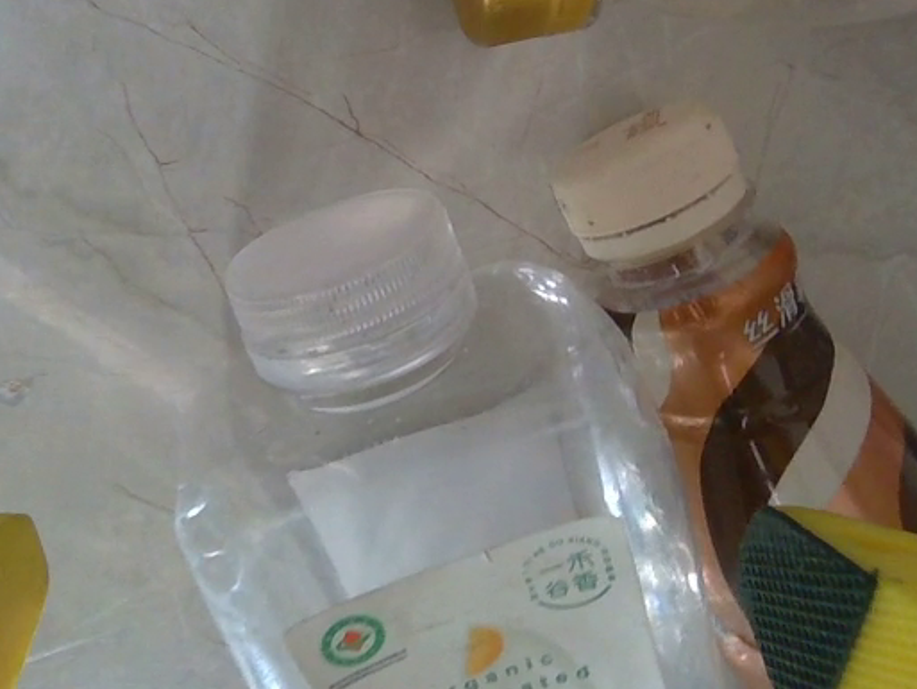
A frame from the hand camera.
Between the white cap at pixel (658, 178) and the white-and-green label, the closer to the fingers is the white-and-green label.
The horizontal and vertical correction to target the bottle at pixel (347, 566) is 0 inches left and 1 inch down.
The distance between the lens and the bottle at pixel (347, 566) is 5 inches.
